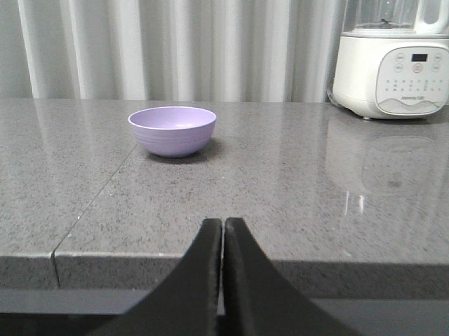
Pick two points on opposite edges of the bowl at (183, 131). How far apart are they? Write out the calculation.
Actual size ≈ 11.3 cm
Opposite edges: (132, 131), (212, 131)
Apparent size = 212 − 132 = 80 px
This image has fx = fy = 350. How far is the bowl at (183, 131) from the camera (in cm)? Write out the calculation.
Distance from the camera = focal length × actual size / apparent size = 350 × 11.3 / 80 = 49.4 cm
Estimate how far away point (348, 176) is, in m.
0.469
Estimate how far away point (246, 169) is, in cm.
49.0
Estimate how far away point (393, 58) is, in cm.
65.3
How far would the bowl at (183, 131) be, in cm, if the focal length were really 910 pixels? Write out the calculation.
Distance from the camera = focal length × actual size / apparent size = 910 × 11.3 / 80 = 128.5 cm
